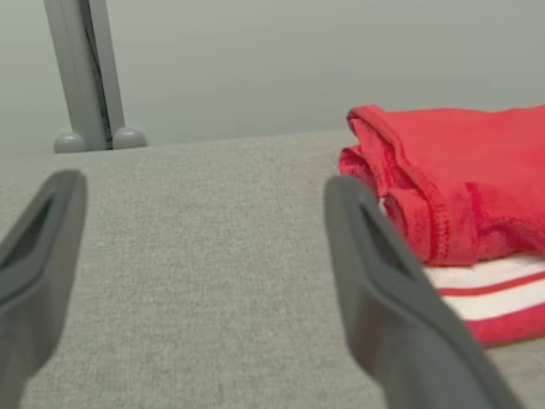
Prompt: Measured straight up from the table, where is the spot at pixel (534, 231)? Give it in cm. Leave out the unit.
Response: 3.3

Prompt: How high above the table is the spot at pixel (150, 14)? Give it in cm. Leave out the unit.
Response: 1.7

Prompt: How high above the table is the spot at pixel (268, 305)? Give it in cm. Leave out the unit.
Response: 0.0

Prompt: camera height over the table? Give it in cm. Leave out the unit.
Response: 18.2

